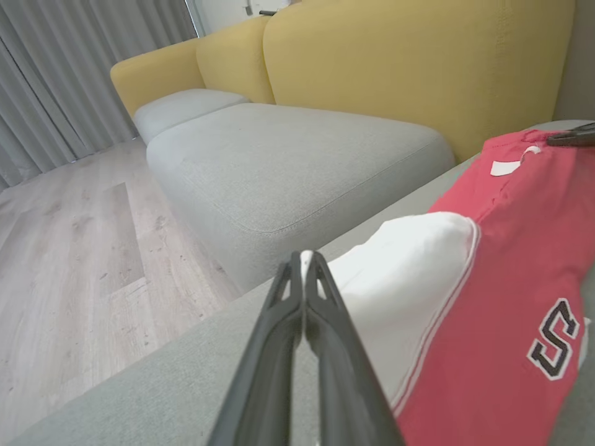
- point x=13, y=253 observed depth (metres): 1.52
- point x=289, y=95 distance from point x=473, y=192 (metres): 1.18
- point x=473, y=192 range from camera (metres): 0.35
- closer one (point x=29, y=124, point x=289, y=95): point x=289, y=95
